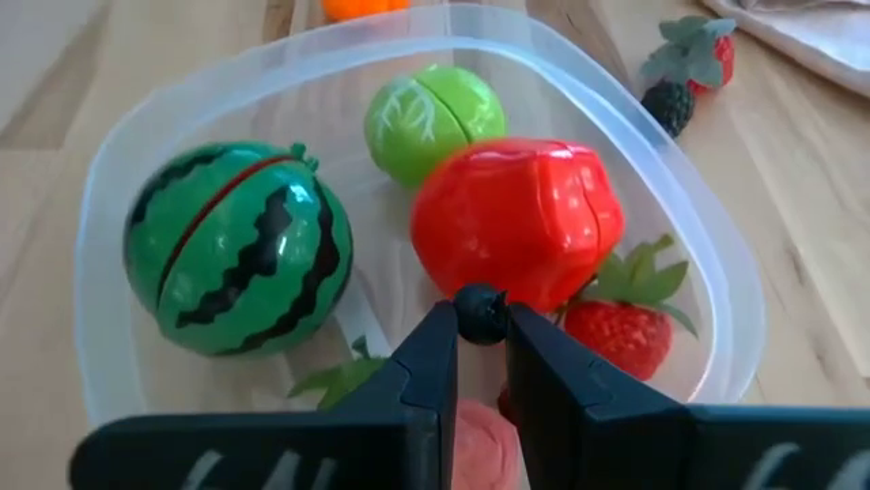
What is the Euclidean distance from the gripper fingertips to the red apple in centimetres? 2.6 centimetres
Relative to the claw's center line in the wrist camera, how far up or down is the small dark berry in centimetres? up 0.4 centimetres
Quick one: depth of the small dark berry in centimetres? 10.5 centimetres
